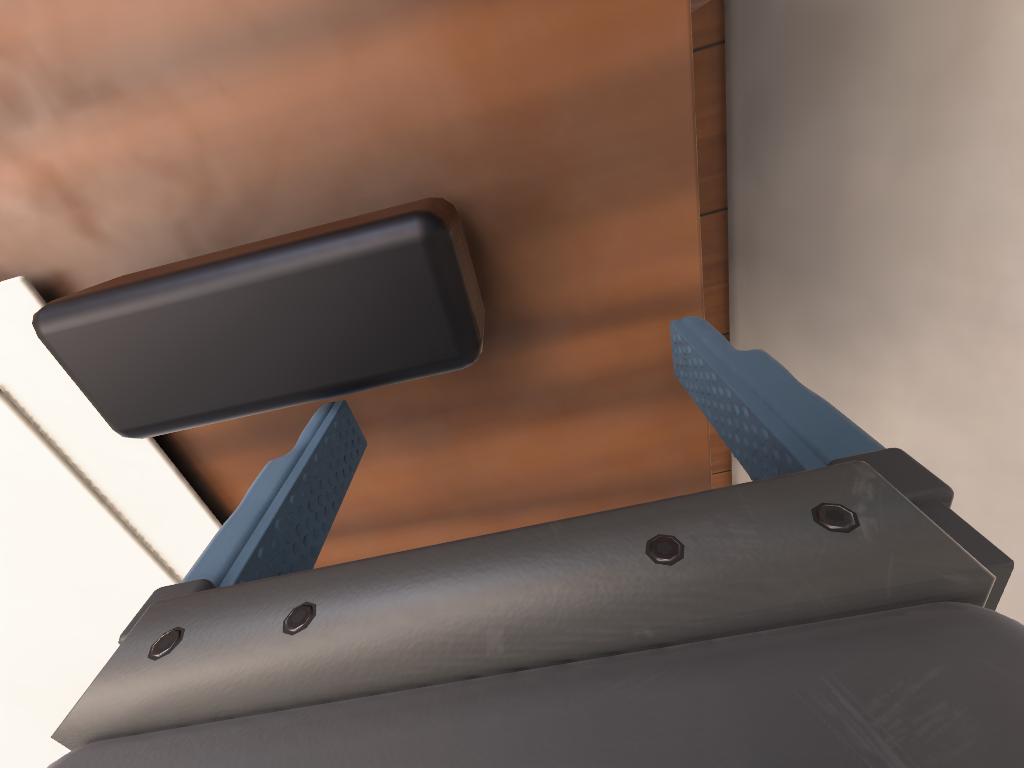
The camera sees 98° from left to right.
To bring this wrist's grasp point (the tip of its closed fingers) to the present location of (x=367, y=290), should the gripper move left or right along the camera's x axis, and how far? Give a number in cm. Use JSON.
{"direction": "left", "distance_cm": 4.0}

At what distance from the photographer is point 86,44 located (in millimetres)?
133

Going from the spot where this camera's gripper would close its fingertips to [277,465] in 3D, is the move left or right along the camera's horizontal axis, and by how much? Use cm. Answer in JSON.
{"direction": "left", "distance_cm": 6.4}

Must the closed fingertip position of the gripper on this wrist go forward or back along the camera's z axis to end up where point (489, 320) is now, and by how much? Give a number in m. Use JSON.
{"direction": "forward", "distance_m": 0.025}

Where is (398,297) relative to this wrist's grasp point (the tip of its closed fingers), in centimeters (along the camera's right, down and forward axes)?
(-3.1, -2.5, -2.6)

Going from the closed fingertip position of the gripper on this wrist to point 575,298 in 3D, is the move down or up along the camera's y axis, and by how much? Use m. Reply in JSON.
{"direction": "up", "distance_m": 0.034}

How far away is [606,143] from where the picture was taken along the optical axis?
0.149 metres

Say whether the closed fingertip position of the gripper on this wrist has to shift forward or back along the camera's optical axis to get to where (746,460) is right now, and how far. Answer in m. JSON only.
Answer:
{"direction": "back", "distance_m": 0.049}

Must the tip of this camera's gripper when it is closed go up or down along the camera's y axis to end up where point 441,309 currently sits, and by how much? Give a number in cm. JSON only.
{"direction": "up", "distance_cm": 2.2}

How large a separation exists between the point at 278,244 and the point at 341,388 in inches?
1.79

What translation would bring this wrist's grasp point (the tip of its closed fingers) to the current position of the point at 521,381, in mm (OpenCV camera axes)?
(5, -2, 39)

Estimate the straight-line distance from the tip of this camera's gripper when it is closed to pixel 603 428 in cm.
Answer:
7.0

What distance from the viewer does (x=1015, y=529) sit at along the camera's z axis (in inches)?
17.61

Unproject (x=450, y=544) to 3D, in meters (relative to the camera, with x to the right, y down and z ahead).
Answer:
(-0.009, 0.024, 0.066)

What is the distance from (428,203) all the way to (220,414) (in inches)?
3.76

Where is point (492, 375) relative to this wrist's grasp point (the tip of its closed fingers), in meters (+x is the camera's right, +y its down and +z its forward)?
(-0.007, -0.004, 0.037)

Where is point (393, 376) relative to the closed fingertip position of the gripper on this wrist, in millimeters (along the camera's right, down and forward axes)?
(-36, -3, -13)

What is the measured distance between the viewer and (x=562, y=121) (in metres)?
0.146

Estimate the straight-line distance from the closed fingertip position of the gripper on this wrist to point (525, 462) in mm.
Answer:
71

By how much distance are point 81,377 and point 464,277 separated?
0.122 m
